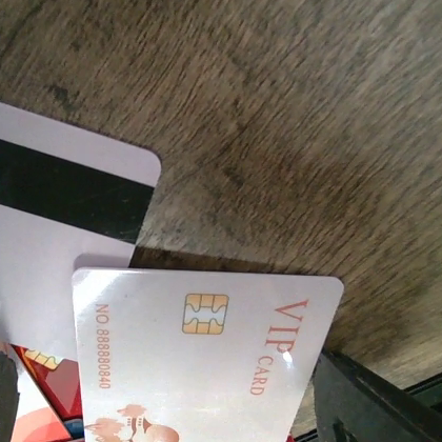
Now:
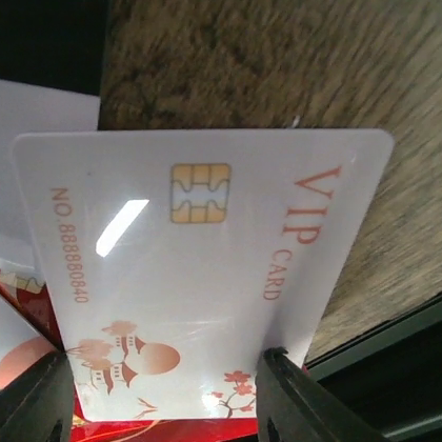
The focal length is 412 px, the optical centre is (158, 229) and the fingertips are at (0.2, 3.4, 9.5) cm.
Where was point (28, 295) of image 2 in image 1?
[46, 370]
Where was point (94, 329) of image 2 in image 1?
[110, 410]
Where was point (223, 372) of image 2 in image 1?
out of view
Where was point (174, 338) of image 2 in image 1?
[175, 421]
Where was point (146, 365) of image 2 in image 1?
out of view
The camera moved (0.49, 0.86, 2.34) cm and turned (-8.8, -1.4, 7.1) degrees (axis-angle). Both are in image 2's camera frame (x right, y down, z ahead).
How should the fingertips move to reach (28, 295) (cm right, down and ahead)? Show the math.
Same point in image 1: (46, 370)
Lens distortion: small
Without the rotation = (46, 370) rotated by (8.8, 1.4, -7.1) degrees = (75, 313)
Disparity in x = 75 − 28 = 47 px
Pixels from centre = 75 − 158 = -83 px
Depth = (focal length × move right − pixels from centre × move ahead) / disparity = (412 × 0.49 − (-83) × 2.34) / 47 = (201.88 − (-194.22)) / 47 = 396.1 / 47 = 8.4 cm
Right of the camera = (x − centre x) × depth / focal length = (28 − 158) × 8.4 / 412 = -2.7 cm
Down from the camera = (y − centre y) × depth / focal length = (295 − 229) × 8.4 / 412 = 1.3 cm
Offset = (right, down, depth) − fingertips = (-2.7, 1.3, 8.4) − (0.2, 3.4, 9.5) = (-2.9, -2.1, -1.1) cm
Between the fingers? no
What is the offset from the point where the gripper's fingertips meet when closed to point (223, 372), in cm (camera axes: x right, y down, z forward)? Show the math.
Same point in image 1: out of view, so can't triangulate
Depth ≈ 9.4 cm
Right of the camera = (x − centre x) × depth / focal length = (223 − 158) × 9.4 / 412 = 1.5 cm
Down from the camera = (y − centre y) × depth / focal length = (372 − 229) × 9.4 / 412 = 3.3 cm
Offset = (right, down, depth) − fingertips = (1.5, 3.3, 9.4) − (0.2, 3.4, 9.5) = (1.3, -0.1, -0.1) cm
Between the fingers? yes
